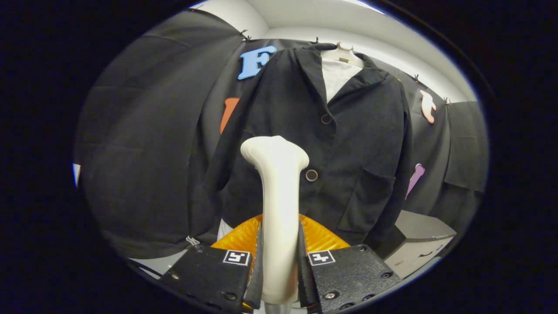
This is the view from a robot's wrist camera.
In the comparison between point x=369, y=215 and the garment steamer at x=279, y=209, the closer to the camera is the garment steamer at x=279, y=209.
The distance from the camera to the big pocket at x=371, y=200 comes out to 9 in.
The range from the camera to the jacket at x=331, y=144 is 10 in.
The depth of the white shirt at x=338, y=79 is 11 in.
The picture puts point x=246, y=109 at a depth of 13 in.
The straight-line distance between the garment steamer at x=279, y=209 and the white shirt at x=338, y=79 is 13 in.
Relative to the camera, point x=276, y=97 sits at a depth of 12 in.
